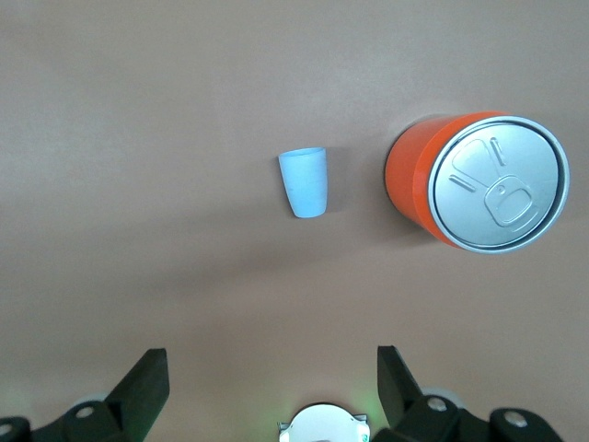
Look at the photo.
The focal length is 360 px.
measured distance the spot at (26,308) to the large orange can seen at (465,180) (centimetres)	81.2
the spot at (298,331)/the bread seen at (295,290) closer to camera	no bread in this image
